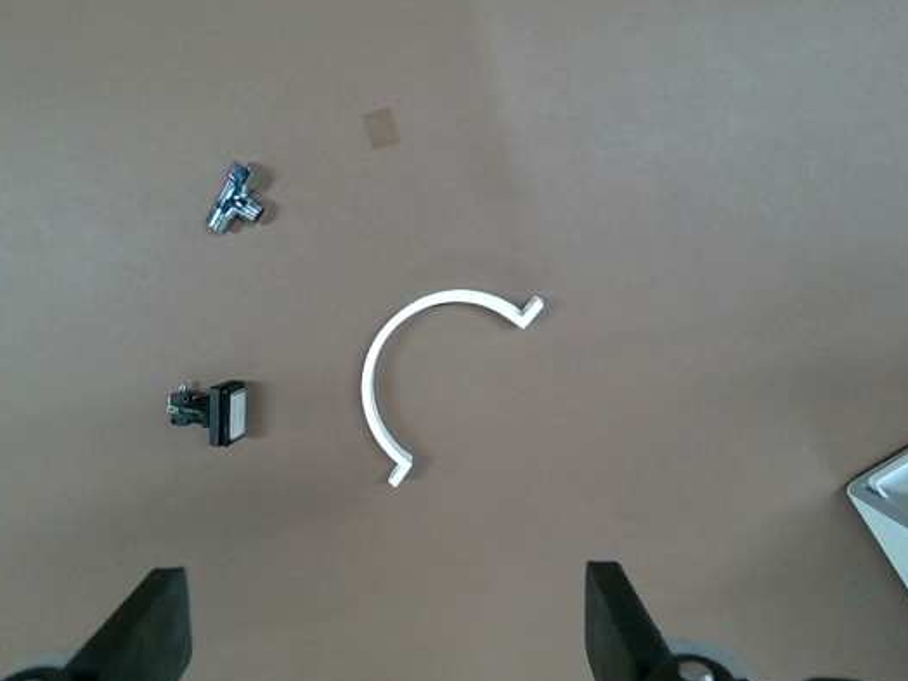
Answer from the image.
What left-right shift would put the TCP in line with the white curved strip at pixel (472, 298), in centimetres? 4.1 to the right
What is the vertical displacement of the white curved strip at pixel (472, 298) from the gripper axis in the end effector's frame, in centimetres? 4.9 up
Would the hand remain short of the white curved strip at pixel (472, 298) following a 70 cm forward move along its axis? No.
